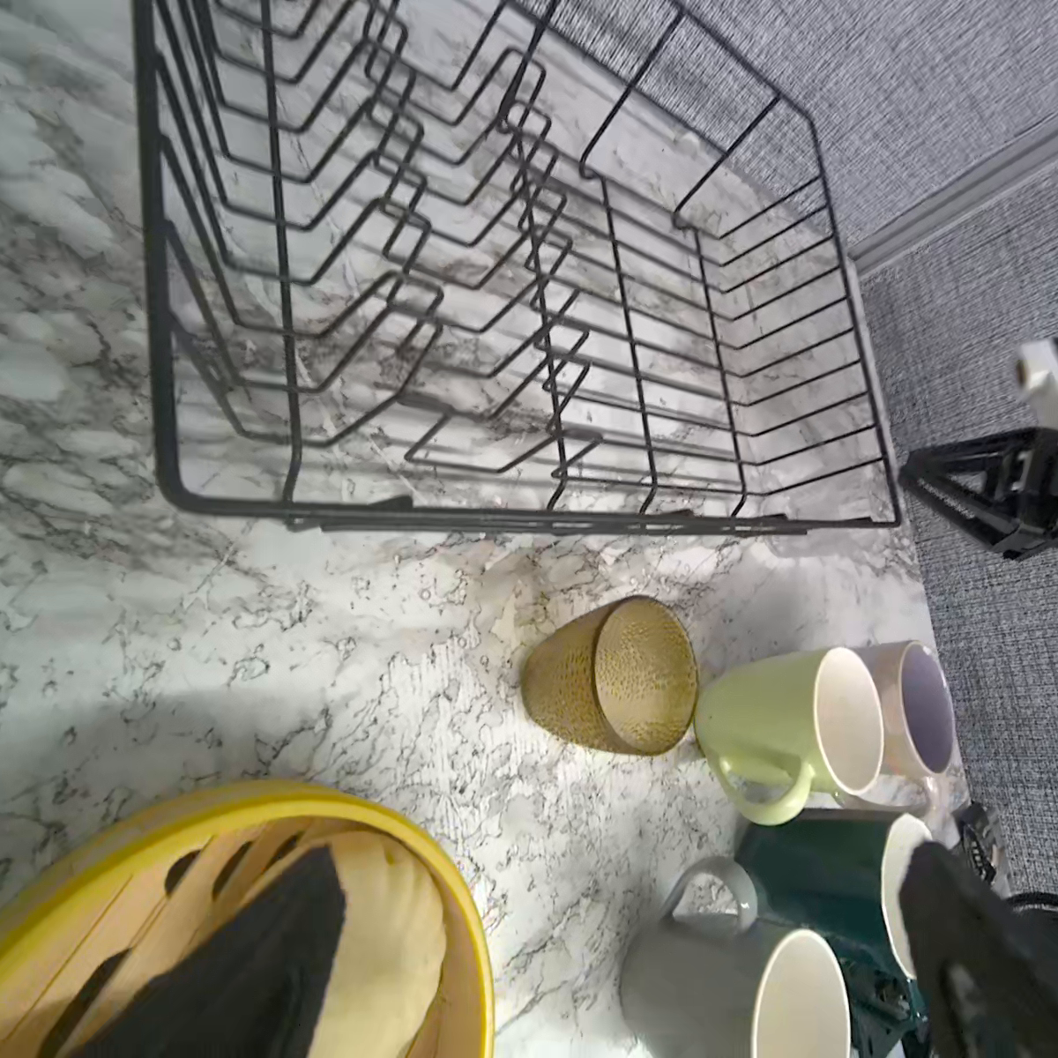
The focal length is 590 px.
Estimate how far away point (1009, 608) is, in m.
0.742
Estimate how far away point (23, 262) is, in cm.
22.8
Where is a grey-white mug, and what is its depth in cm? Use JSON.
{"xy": [730, 982], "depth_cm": 27.7}
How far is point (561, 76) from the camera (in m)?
0.477
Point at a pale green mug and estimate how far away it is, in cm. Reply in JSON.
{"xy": [789, 714], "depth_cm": 35.4}
